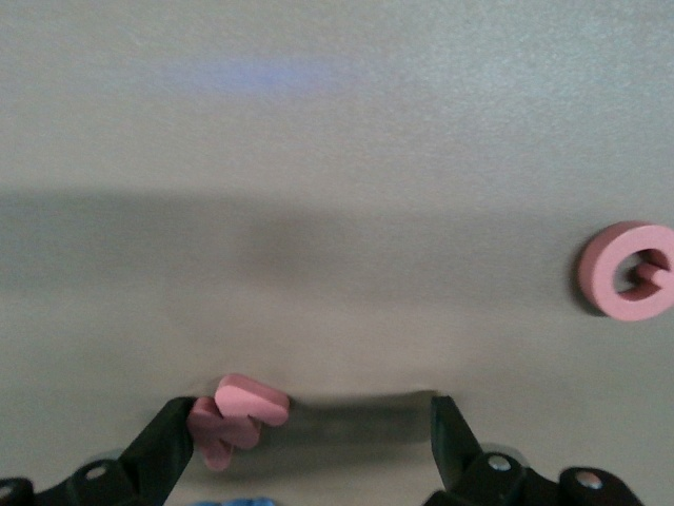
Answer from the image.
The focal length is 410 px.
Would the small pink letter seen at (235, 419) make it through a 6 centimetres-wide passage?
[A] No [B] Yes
B
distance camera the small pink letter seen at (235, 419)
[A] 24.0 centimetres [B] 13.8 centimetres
B
